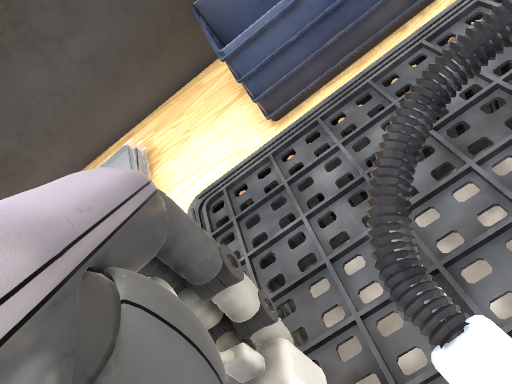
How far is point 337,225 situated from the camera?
29.3cm

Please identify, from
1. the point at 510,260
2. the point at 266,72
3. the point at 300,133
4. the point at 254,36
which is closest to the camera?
the point at 510,260

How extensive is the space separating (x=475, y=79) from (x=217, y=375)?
11.67 inches

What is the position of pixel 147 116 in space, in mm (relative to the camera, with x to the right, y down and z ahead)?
(-195, -136, 747)

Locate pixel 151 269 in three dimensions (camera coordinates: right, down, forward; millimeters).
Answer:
(-38, 28, 150)

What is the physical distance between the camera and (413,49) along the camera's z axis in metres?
0.355

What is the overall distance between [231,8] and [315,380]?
569mm

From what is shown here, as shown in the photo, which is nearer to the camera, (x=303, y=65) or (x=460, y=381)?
(x=460, y=381)

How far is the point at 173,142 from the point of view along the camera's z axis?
0.622 m

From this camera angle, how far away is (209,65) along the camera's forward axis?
722 millimetres

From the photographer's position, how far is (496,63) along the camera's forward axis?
29.8 centimetres

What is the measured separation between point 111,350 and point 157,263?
80 mm

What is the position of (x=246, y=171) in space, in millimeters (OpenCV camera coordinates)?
(-9, -19, 386)

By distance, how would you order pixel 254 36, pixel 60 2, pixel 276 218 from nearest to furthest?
pixel 276 218 → pixel 254 36 → pixel 60 2

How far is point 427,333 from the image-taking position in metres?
0.152

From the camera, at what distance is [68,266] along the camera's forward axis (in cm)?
6.9

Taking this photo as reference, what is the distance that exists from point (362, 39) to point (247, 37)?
131 millimetres

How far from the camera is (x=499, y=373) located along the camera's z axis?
135mm

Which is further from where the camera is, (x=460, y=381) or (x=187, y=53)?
(x=187, y=53)

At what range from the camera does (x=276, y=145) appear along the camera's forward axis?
38.9 centimetres

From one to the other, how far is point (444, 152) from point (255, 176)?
165 millimetres

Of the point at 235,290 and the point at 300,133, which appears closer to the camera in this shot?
the point at 235,290

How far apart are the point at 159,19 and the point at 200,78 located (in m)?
0.111
